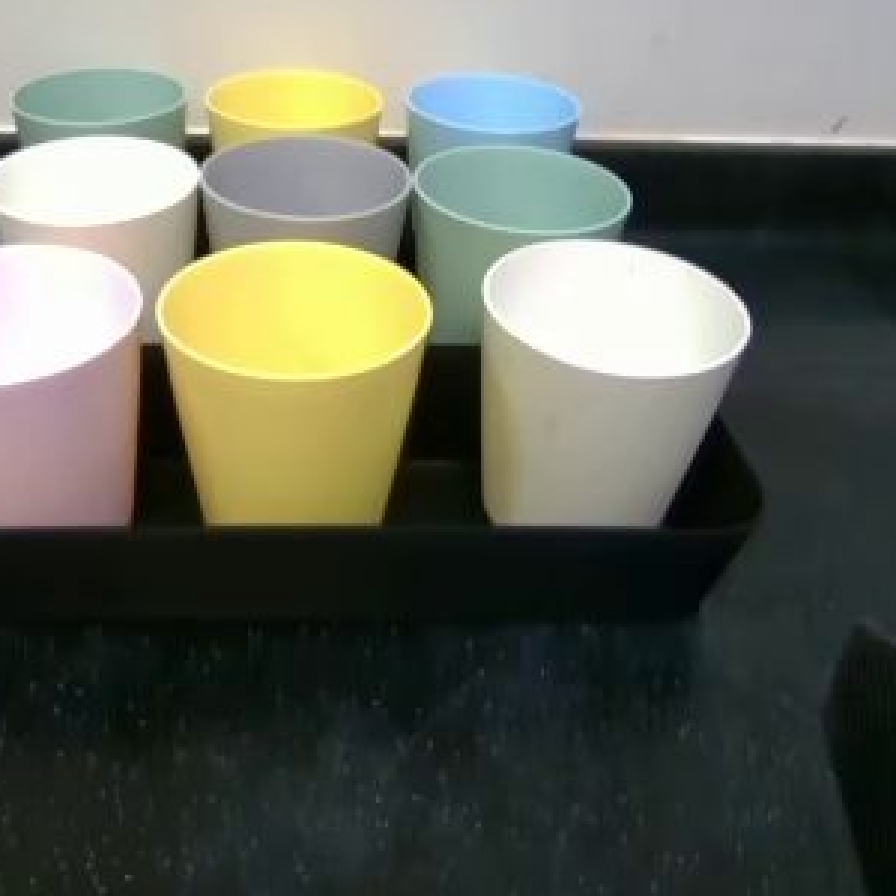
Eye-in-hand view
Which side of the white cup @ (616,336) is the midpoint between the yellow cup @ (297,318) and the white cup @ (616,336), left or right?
Left
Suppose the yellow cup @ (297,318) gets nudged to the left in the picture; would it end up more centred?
No
